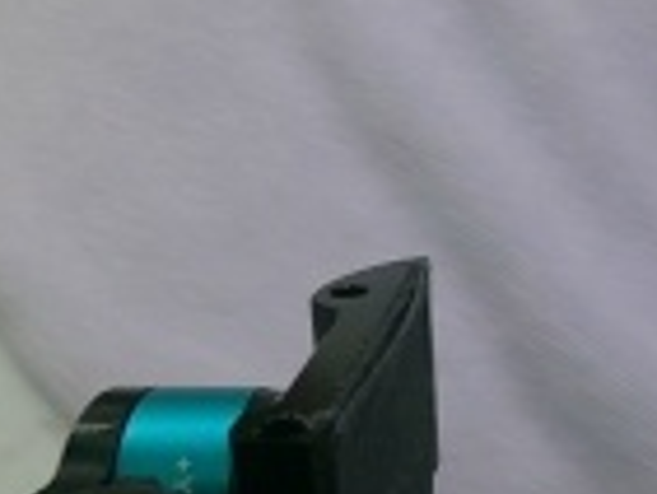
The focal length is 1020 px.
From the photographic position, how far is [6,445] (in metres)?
0.199

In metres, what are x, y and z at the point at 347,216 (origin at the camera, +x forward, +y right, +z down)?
(0.213, 0.005, -0.006)

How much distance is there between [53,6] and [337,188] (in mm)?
105

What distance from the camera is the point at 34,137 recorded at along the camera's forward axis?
252 millimetres

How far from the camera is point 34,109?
258 millimetres

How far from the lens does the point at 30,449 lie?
0.198m

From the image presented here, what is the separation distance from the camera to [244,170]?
0.229 m

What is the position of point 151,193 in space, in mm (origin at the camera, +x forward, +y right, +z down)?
(231, -35, -11)

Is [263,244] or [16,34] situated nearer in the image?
[263,244]

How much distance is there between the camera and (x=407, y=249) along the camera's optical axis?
0.670 feet

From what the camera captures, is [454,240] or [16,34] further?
[16,34]

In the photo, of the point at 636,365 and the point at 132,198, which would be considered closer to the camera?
the point at 636,365

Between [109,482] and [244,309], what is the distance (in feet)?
0.398

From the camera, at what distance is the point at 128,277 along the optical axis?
218mm

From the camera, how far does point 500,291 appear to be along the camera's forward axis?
192mm

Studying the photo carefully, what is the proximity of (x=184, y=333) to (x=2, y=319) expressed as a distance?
3.8 cm

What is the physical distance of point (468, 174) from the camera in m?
0.212

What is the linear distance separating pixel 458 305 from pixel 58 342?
77mm

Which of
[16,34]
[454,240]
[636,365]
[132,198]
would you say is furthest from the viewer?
[16,34]

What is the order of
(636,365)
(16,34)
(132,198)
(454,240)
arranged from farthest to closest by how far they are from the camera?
(16,34) > (132,198) > (454,240) > (636,365)

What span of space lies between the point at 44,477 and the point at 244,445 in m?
0.127

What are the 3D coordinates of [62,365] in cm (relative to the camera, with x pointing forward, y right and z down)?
(20.8, -4.8, 2.3)

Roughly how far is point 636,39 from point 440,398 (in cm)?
10.0
